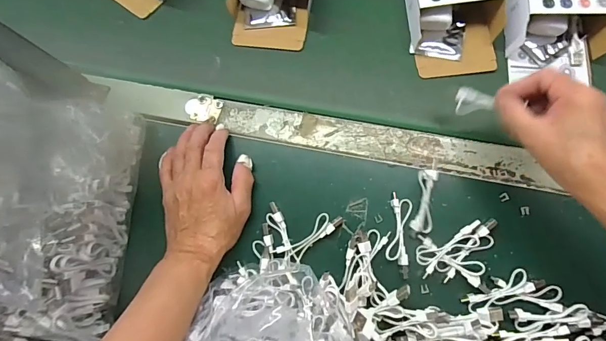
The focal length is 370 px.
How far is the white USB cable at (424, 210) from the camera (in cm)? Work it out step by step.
Opposite edges: (428, 169), (419, 234)
Real size ~ 6.8 cm
Size in pixels = sqrt((428 - 419)**2 + (234 - 169)**2) = 66 px
Distance from the camera = focal length * real size / size in pixels = 370 * 6.8 / 66 = 38.1 cm
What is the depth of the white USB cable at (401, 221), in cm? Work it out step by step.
Opposite edges: (408, 199), (403, 279)
Real size ~ 8.1 cm
Size in pixels = sqrt((408 - 403)**2 + (279 - 199)**2) = 80 px
Distance from the camera = focal length * real size / size in pixels = 370 * 8.1 / 80 = 37.5 cm
